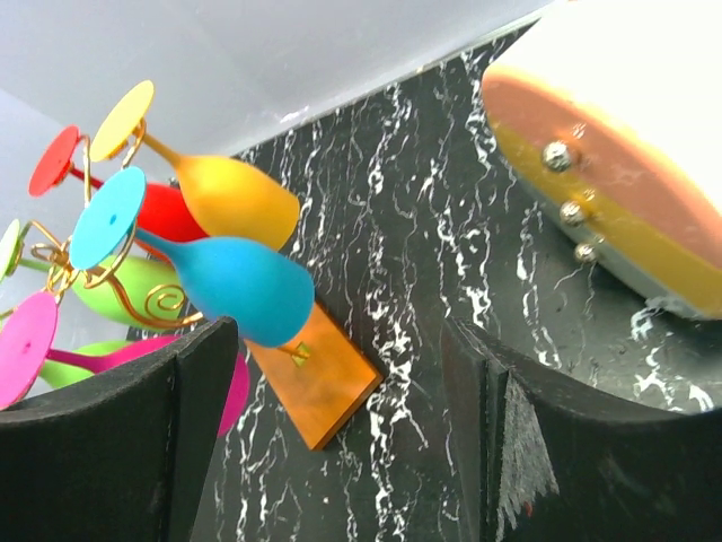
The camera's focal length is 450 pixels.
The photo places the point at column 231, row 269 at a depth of 13 in.
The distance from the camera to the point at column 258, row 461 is 23 in.
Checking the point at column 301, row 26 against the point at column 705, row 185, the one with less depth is the point at column 705, row 185.
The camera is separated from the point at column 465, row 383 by 5 in.
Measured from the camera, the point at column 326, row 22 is 26 in away.
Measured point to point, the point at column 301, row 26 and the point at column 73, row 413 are 28 in apart.
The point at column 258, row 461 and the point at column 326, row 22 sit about 25 in from each other.
